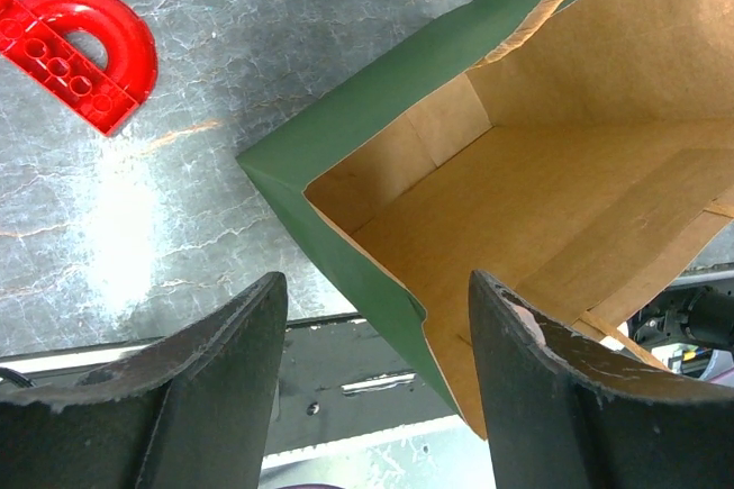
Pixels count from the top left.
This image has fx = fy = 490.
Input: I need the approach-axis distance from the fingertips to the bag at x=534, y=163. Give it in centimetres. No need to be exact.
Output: 16 cm
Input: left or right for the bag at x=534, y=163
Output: right
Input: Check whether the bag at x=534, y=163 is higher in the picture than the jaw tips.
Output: yes
